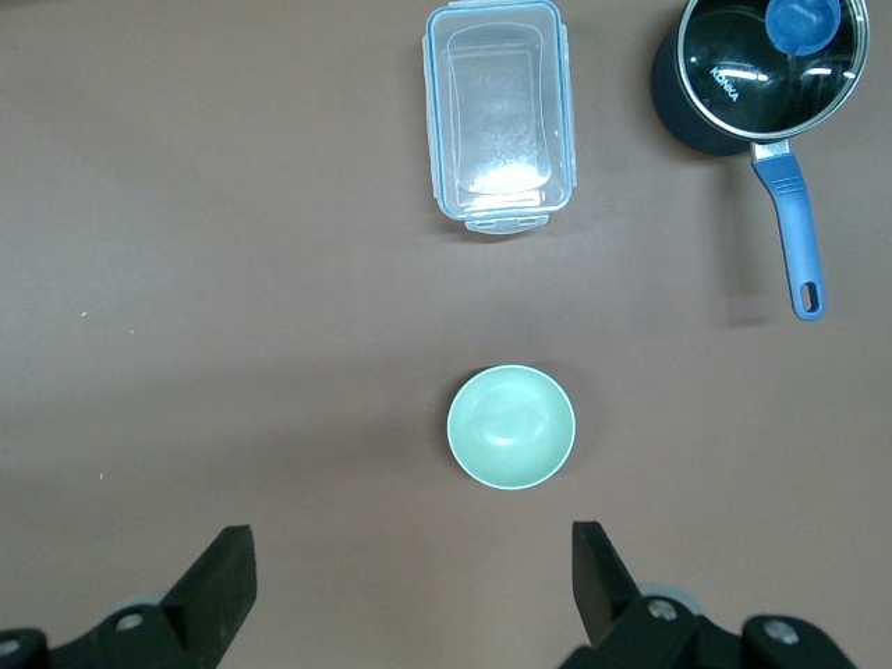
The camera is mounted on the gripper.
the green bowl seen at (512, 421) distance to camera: 24.2in.
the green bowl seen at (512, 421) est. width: 5.5in.
